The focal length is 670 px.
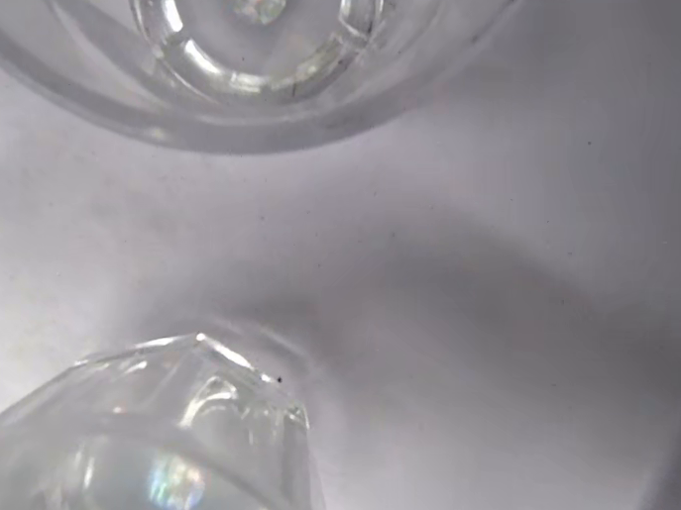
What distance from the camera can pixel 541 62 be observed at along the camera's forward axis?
172mm

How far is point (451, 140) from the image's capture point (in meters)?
0.171

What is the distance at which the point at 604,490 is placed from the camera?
0.591ft

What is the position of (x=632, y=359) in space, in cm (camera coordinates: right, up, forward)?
(8.0, -2.7, 17.8)

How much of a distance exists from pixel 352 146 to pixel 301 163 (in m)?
0.013

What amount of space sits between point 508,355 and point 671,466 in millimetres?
56

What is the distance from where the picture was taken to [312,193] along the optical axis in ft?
0.554

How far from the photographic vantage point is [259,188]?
168 mm

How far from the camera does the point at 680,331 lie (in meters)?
0.179

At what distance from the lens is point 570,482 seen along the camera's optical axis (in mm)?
179

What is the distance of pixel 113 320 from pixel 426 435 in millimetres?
85

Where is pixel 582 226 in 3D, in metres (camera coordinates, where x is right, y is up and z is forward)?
(0.064, 0.007, 0.175)

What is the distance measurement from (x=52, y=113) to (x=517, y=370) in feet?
0.430

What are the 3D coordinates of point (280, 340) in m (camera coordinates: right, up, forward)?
(-0.015, -0.021, 0.170)

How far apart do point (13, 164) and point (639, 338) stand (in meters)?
0.165

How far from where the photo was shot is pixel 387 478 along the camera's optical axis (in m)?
0.175

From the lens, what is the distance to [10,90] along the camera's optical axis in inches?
6.34

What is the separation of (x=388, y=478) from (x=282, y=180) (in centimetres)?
7.8
